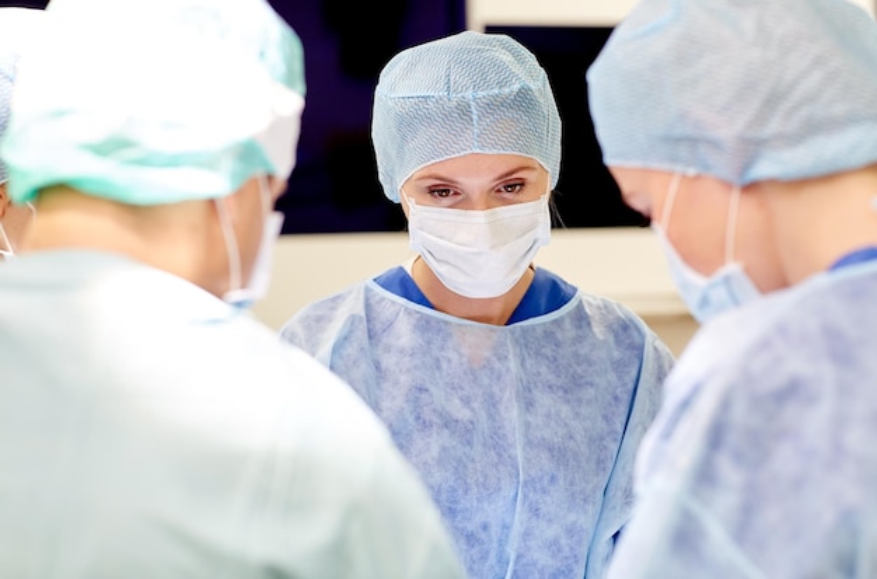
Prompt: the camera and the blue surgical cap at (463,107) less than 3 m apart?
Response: Yes

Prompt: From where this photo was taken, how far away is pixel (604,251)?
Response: Its depth is about 248.9 cm.

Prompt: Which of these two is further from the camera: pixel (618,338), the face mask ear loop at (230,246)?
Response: Probably pixel (618,338).

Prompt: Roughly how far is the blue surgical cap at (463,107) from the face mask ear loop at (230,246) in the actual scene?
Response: ~49.9 cm

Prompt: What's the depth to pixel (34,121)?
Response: I'd estimate 124.8 cm.

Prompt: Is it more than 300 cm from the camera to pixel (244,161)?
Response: No

